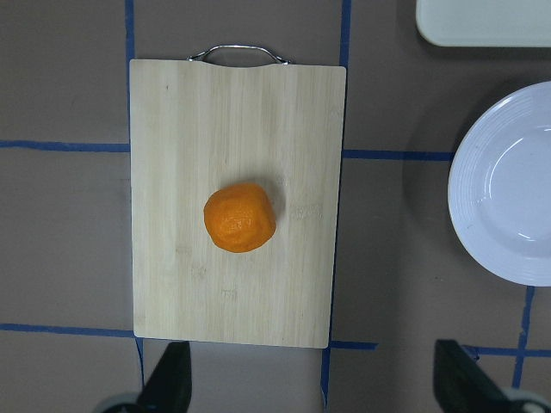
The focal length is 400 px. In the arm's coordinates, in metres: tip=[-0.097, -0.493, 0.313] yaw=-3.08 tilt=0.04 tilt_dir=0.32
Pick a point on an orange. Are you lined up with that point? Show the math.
Orange: at (240, 217)
Where the gripper would land: (300, 223)
Offset right in the image ≈ -0.060 m
Offset up in the image ≈ 0.019 m
Image right, in the arm's axes = (cos(yaw), sin(yaw)) = (cos(-3.08), sin(-3.08)) = (-0.998, -0.062)
Image up, in the arm's axes = (-sin(yaw), cos(yaw)) = (0.062, -0.998)
Move = offset right × image right + offset up × image up = -0.060 × (-0.998, -0.062) + 0.019 × (0.062, -0.998) = (0.061, -0.015) m
Target = tip + move = (-0.097, -0.493) + (0.061, -0.015) = (-0.036, -0.508) m
Length of the move = √(0.061² + (-0.015)²) = 0.063 m
Lined up (within 0.02 m)? 0.063 ≥ 0.02, so no
